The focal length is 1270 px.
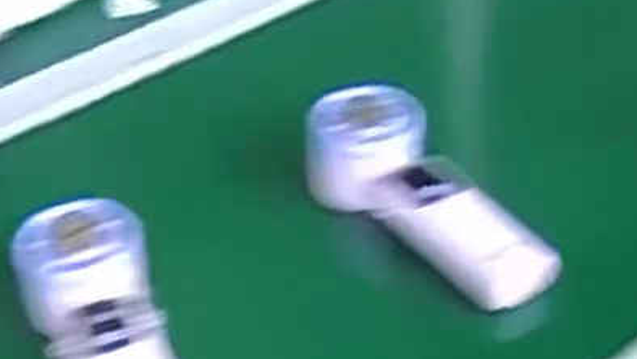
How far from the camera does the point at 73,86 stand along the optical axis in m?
0.851

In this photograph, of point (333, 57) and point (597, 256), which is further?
point (597, 256)

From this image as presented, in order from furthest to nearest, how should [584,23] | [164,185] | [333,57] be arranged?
[584,23] → [333,57] → [164,185]

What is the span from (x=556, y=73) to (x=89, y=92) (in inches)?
19.14

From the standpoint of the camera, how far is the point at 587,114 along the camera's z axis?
1157 mm

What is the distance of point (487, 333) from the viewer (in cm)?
70.1

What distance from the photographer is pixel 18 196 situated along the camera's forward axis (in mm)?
827

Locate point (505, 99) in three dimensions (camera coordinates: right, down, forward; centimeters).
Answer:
(17.1, -7.3, 116.6)

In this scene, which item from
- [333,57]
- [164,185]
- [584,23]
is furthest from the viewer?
[584,23]

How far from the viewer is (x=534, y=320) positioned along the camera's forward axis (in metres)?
0.711

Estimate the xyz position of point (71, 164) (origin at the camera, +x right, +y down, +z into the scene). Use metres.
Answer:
(-0.160, -0.010, 0.827)

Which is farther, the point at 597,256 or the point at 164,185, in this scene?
the point at 597,256

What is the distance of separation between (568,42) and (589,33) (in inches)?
0.93

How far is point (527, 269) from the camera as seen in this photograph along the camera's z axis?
0.700m

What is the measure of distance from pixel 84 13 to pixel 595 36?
17.99 inches

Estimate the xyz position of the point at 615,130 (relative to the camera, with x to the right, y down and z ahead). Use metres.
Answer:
(0.267, -0.044, 1.143)

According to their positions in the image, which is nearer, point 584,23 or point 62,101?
point 62,101

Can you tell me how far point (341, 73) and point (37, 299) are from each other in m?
0.360

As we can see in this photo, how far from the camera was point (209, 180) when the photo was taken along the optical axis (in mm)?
843

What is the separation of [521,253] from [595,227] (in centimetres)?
49.5

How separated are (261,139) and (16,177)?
0.171 m

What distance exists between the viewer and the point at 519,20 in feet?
3.755

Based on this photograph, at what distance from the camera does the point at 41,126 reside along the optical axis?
2.695 ft
